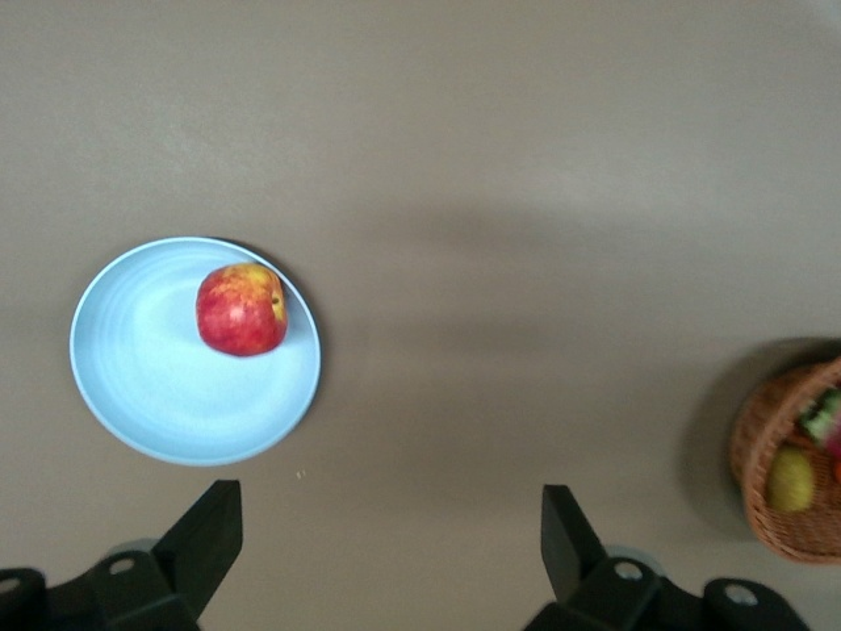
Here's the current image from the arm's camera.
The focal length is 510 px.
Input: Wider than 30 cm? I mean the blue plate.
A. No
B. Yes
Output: A
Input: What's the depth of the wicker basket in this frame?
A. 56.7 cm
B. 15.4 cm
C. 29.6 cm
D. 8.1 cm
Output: A
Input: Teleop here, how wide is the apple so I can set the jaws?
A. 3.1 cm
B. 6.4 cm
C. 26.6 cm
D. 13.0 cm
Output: B
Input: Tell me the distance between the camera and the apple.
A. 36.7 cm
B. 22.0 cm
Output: A
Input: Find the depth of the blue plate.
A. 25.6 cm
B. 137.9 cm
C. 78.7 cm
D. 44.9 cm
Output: D
